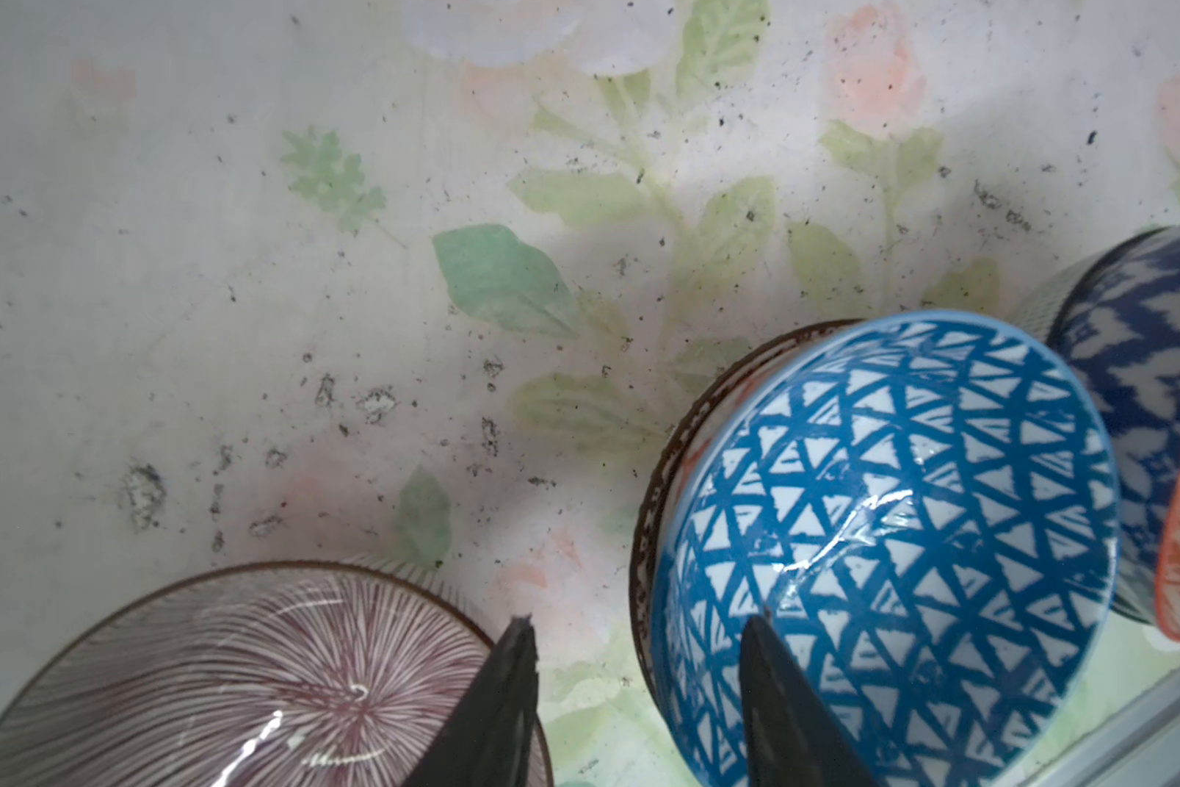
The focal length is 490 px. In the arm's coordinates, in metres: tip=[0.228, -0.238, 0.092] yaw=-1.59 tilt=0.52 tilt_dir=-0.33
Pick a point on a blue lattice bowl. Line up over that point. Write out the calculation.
Blue lattice bowl: pixel (891, 554)
Spot straight below the gripper: (595, 530)
Offset right in the picture ≈ 0.089 m
Offset up in the picture ≈ -0.003 m
Picture right, in the arm's axes = (cos(yaw), sin(yaw)) = (cos(-1.59), sin(-1.59)) = (-0.019, -1.000)
Picture up, in the arm's axes = (-sin(yaw), cos(yaw)) = (1.000, -0.019)
Move = offset right × picture right + offset up × picture up = 0.089 × (-0.019, -1.000) + (-0.003) × (1.000, -0.019) = (-0.005, -0.089) m
New position = tip + move = (0.228, -0.238) + (-0.005, -0.089) = (0.223, -0.327) m
Length of the move = √((-0.005)² + (-0.089)²) = 0.089 m
Lined up to begin with (within 0.02 m)? 0.089 ≥ 0.02, so no
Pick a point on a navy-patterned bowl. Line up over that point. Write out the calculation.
Navy-patterned bowl: pixel (1144, 369)
Spot straight below the gripper: (595, 530)
Offset right in the picture ≈ 0.119 m
Offset up in the picture ≈ 0.050 m
Picture right, in the arm's axes = (cos(yaw), sin(yaw)) = (cos(-1.59), sin(-1.59)) = (-0.019, -1.000)
Picture up, in the arm's axes = (-sin(yaw), cos(yaw)) = (1.000, -0.019)
Move = offset right × picture right + offset up × picture up = 0.119 × (-0.019, -1.000) + 0.050 × (1.000, -0.019) = (0.048, -0.120) m
New position = tip + move = (0.228, -0.238) + (0.048, -0.120) = (0.276, -0.358) m
Length of the move = √(0.048² + (-0.120)²) = 0.129 m
Lined up to begin with (within 0.02 m)? 0.129 ≥ 0.02, so no
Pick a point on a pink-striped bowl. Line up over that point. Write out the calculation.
Pink-striped bowl: pixel (242, 705)
Spot straight below the gripper: (595, 530)
Offset right in the picture ≈ -0.100 m
Offset up in the picture ≈ -0.036 m
Picture right, in the arm's axes = (cos(yaw), sin(yaw)) = (cos(-1.59), sin(-1.59)) = (-0.019, -1.000)
Picture up, in the arm's axes = (-sin(yaw), cos(yaw)) = (1.000, -0.019)
Move = offset right × picture right + offset up × picture up = -0.100 × (-0.019, -1.000) + (-0.036) × (1.000, -0.019) = (-0.034, 0.101) m
New position = tip + move = (0.228, -0.238) + (-0.034, 0.101) = (0.194, -0.137) m
Length of the move = √((-0.034)² + 0.101²) = 0.107 m
Lined up to begin with (within 0.02 m)? 0.107 ≥ 0.02, so no
